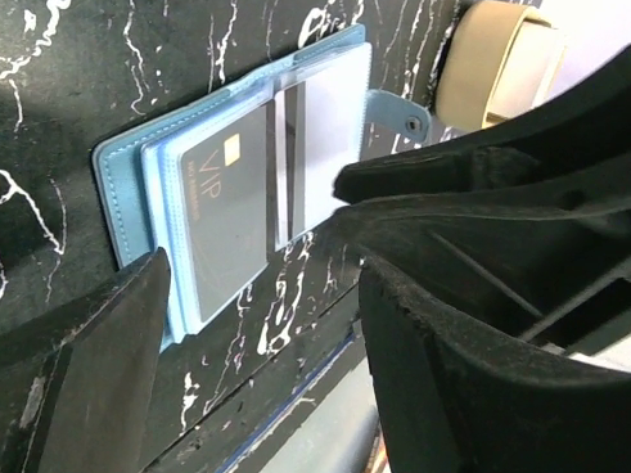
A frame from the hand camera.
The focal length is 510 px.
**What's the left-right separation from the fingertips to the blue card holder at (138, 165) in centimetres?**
Probably 3.9 centimeters to the left.

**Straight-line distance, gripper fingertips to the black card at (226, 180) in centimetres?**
5.0 centimeters away.

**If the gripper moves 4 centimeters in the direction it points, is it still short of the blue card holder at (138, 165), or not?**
no

